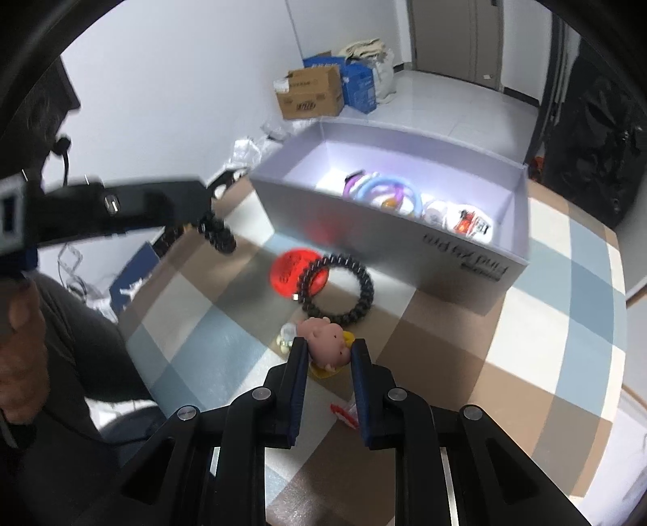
Between the small pale charm at 286,336 and the pink pig charm at 326,342, the one closer to the camera is the pink pig charm.
Relative to point 504,400, the red badge at 288,270 is further back by 0.07 m.
The distance from the camera to point 483,303 is 0.14 m.
The picture puts point 256,296 at a depth of 0.18 m.
When point 441,160 and point 327,357 are compared by distance to the camera, the closer is point 327,357.
